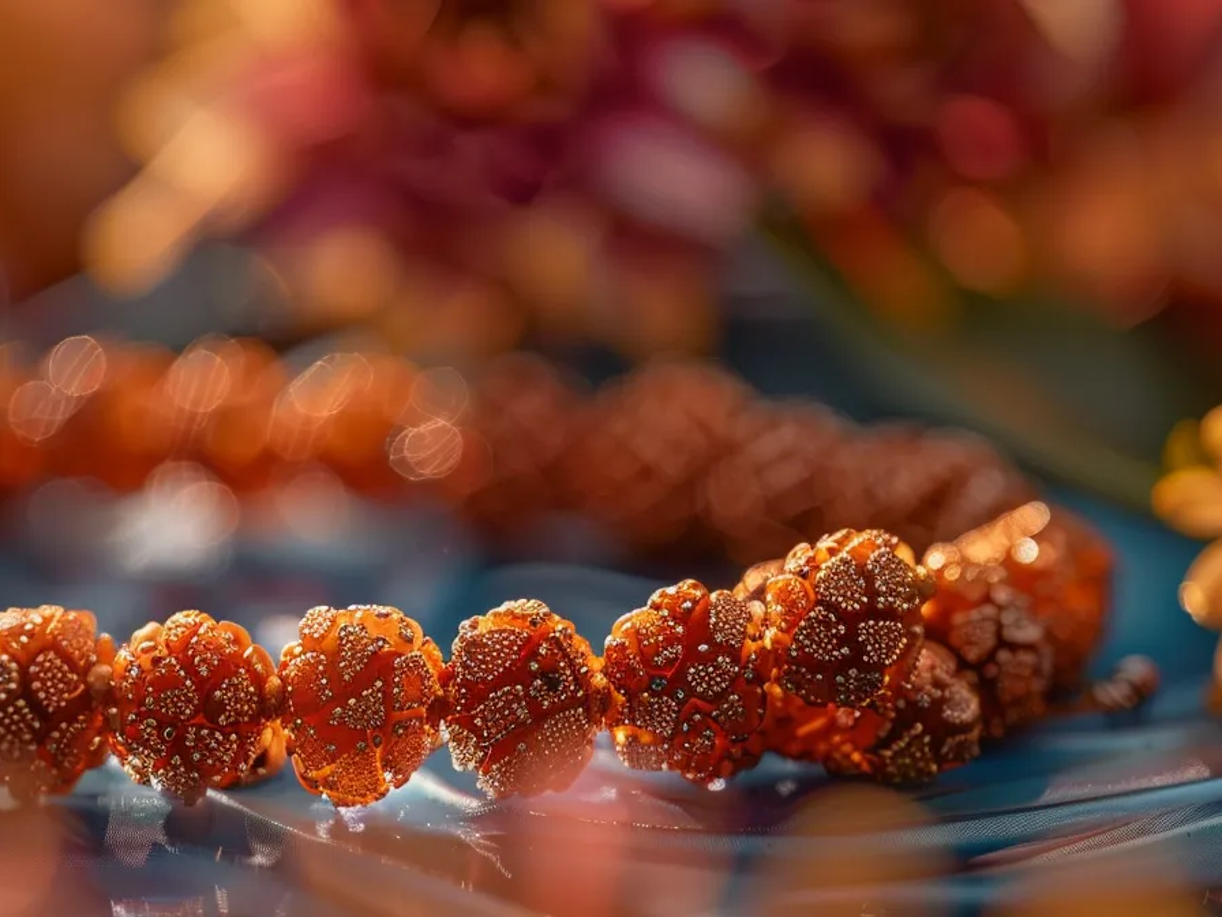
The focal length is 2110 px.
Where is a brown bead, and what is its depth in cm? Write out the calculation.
Position in the image: (888, 728)
Edge pixels: (763, 741), (981, 715)
Size in the image = √((981 - 763)² + (741 - 715)²) = 220 px
Actual size ≈ 1.1 cm
Distance from the camera = focal length × actual size / size in the image = 2110 × 1.1 / 220 = 10.6 cm
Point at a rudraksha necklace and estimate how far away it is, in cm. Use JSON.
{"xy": [358, 669], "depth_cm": 9.8}
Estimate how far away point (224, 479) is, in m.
0.160
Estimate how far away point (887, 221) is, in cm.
14.4
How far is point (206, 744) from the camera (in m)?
0.098
